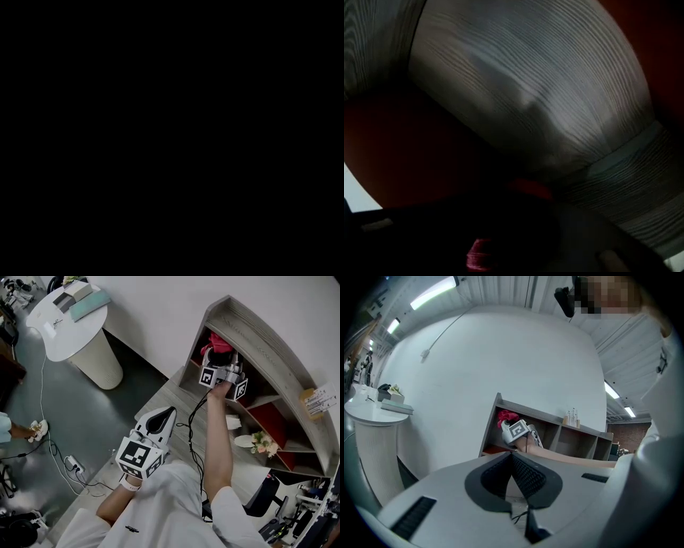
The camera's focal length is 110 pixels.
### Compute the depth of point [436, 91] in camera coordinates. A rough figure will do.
0.11 meters

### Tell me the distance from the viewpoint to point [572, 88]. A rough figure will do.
0.10 meters

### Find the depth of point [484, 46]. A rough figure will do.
0.08 meters

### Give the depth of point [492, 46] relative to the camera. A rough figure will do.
0.08 meters

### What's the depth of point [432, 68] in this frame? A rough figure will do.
0.09 meters

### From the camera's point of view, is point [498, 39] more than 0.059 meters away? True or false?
True

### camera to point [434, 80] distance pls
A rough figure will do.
0.10 meters

